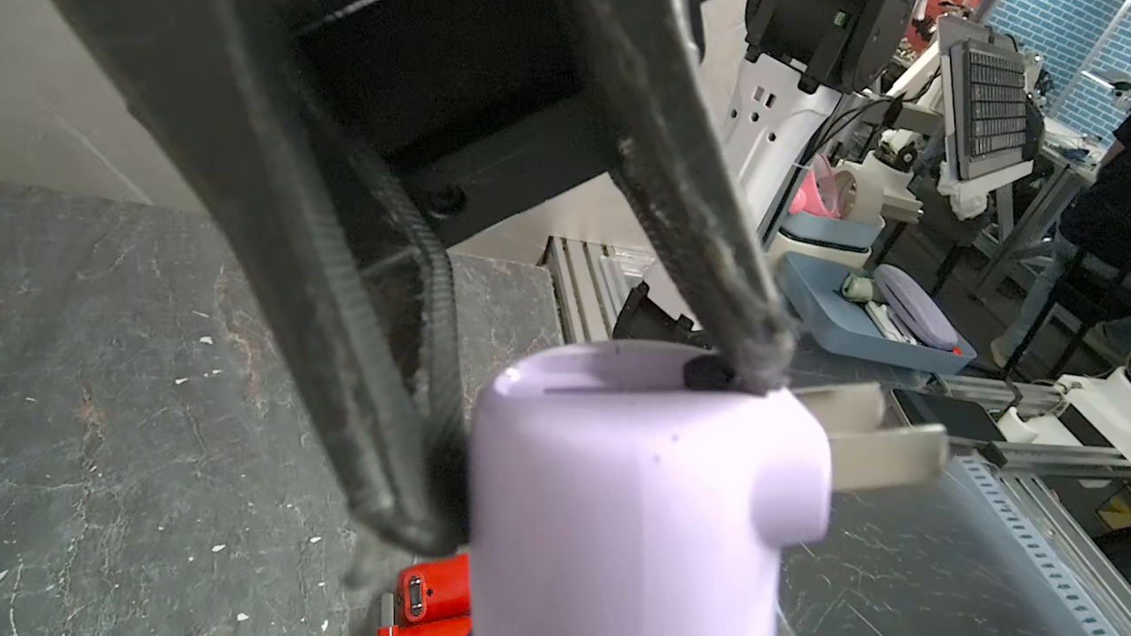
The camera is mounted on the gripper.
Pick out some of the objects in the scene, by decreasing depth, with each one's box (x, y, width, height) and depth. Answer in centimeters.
purple case: [874, 265, 86, 86]; 85.6 cm
blue storage tray: [778, 252, 198, 124]; 76.9 cm

